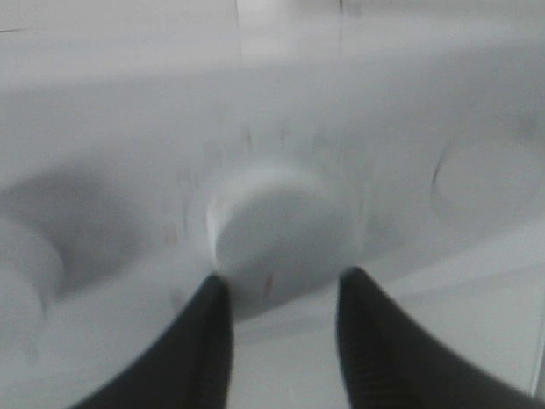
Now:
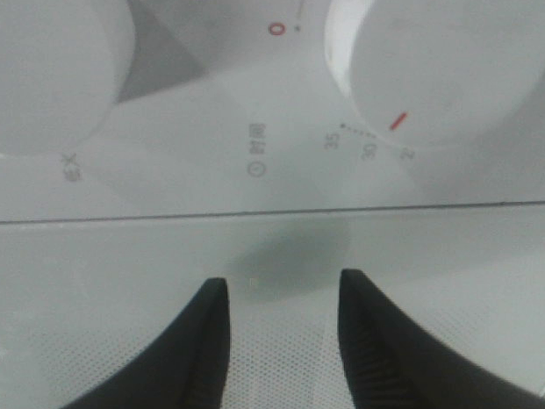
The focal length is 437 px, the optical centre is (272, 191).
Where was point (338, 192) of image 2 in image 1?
[247, 329]
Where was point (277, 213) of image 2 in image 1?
hidden
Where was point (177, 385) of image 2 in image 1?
on the gripper
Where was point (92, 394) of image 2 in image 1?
on the gripper
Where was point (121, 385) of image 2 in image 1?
on the gripper
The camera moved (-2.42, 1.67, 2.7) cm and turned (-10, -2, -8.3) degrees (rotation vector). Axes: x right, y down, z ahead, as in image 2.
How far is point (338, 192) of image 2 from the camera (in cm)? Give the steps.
In image 1: (247, 329)
Lens distortion: small
With the camera's turn undone = (247, 329) rotated by (10, 2, 8.3) degrees = (249, 245)
Disparity in x = 249 − 338 = -89 px
Pixels from centre = 249 − 272 = -23 px
Depth = (focal length × move right − pixels from centre × move ahead) ÷ disparity = (437 × (-2.42) − (-23) × 2.7) ÷ (-89) = (-1057.54 − (-62.1)) ÷ (-89) = -995.44 ÷ (-89) = 11.2 cm
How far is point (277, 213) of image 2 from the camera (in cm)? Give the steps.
In image 1: hidden, so can't triangulate
Depth by eye ≈ 11.6 cm
